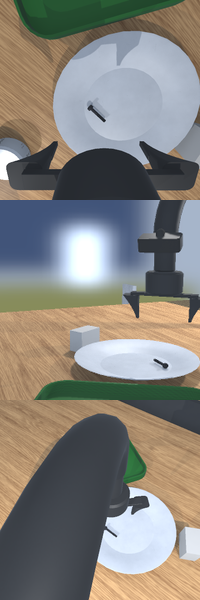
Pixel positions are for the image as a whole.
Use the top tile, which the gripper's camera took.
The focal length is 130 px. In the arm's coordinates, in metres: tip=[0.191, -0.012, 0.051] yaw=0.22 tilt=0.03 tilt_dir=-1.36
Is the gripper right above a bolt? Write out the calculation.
Bolt: pixel (96, 113)
Where the gripper would land: (95, 113)
Offset right in the picture ≈ 0.000 m
Offset up in the picture ≈ 0.000 m
Picture right, in the arm's axes = (cos(yaw), sin(yaw)) = (cos(0.22), sin(0.22)) = (0.976, 0.218)
Picture up, in the arm's axes = (-sin(yaw), cos(yaw)) = (-0.218, 0.976)
Move = offset right × picture right + offset up × picture up = 0.000 × (0.976, 0.218) + 0.000 × (-0.218, 0.976) = (0.000, 0.000) m
Goal = tip + move = (0.191, -0.012) + (0.000, 0.000) = (0.191, -0.012) m
Distance to move = √(0.000² + 0.000²) = 0.000 m
Lined up (within 0.02 m)? 0.000 < 0.02, so yes
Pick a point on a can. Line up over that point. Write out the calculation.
Can: pixel (3, 156)
Where the gripper would land: (95, 113)
Offset right in the picture ≈ -0.178 m
Offset up in the picture ≈ -0.081 m
Picture right, in the arm's axes = (cos(yaw), sin(yaw)) = (cos(0.22), sin(0.22)) = (0.976, 0.218)
Picture up, in the arm's axes = (-sin(yaw), cos(yaw)) = (-0.218, 0.976)
Move = offset right × picture right + offset up × picture up = -0.178 × (0.976, 0.218) + (-0.081) × (-0.218, 0.976) = (-0.156, -0.118) m
Goal = tip + move = (0.191, -0.012) + (-0.156, -0.118) = (0.035, -0.130) m
Distance to move = √((-0.156)² + (-0.118)²) = 0.196 m
Lined up already (within 0.02 m)? 0.196 ≥ 0.02, so no
